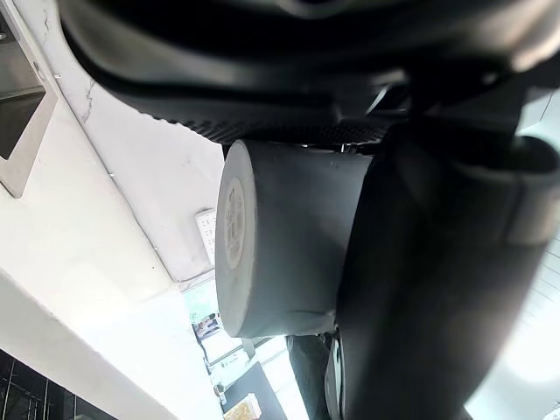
Prompt: What is the depth value of the point at x=344, y=156? No need to be exact.
Response: 3 inches

Prompt: What is the depth value of the point at x=43, y=47? No need to be exact.
Response: 19 inches

Prompt: What is the depth value of the point at x=52, y=194? No need to be exact.
Response: 11 inches

Prompt: For the point at x=534, y=168 and the point at x=283, y=236, which is farther from the camera?
Response: The point at x=283, y=236

Prompt: How far is the point at x=534, y=168 from the point at x=255, y=200? No need to be exact.
Response: 2 inches

